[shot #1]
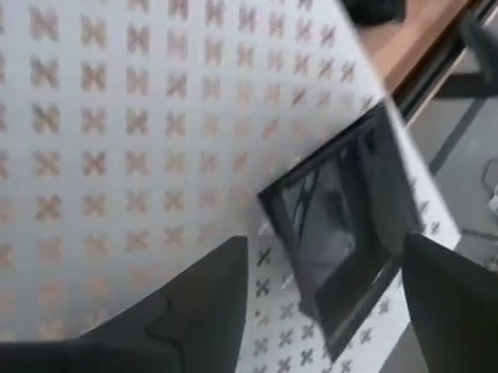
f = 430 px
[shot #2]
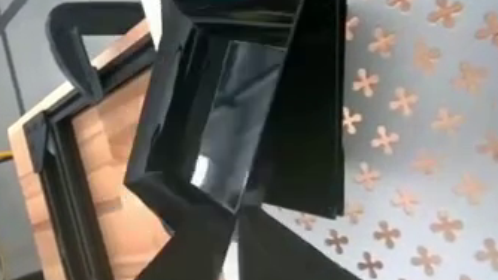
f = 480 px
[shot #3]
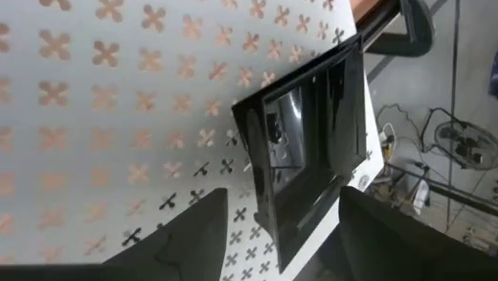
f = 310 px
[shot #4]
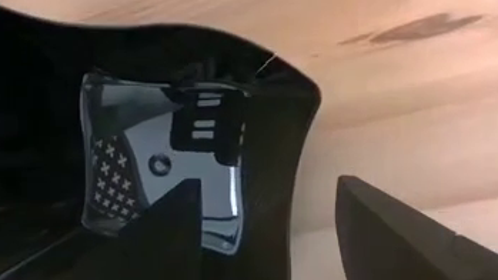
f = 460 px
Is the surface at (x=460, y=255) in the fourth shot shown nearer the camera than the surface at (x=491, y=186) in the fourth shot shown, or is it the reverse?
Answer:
surface at (x=460, y=255) in the fourth shot shown
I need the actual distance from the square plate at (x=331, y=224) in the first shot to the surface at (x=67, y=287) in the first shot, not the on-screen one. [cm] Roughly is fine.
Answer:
8
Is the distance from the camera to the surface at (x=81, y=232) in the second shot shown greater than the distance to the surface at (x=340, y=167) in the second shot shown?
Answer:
yes
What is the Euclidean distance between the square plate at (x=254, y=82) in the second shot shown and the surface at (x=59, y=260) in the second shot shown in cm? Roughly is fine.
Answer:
53
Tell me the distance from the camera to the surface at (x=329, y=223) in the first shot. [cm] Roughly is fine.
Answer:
14
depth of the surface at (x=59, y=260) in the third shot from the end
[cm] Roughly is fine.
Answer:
57
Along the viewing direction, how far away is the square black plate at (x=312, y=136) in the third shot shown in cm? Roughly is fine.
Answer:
13
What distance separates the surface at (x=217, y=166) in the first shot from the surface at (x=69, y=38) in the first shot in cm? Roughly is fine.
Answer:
5
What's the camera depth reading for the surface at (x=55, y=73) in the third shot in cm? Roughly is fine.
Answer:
8
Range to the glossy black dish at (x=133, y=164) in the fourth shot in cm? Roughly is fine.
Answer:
14
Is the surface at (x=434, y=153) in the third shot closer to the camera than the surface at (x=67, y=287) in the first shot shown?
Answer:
no
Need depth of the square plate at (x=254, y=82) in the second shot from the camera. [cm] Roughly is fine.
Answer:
13
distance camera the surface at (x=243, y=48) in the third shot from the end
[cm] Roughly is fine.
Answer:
13
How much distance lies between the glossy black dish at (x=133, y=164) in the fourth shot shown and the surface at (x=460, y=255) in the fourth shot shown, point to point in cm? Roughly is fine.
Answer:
10
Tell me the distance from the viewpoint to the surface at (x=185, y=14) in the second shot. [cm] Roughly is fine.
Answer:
13
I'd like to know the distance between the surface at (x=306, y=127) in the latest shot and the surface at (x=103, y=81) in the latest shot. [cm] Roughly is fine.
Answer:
6
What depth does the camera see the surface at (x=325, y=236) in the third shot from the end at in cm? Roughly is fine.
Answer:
15
